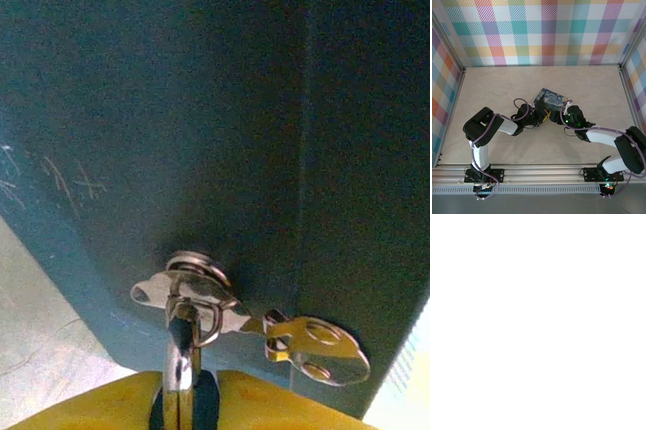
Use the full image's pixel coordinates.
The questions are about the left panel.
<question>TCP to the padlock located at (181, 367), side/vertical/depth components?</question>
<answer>Left: 0.001 metres, up: 0.023 metres and back: 0.017 metres</answer>
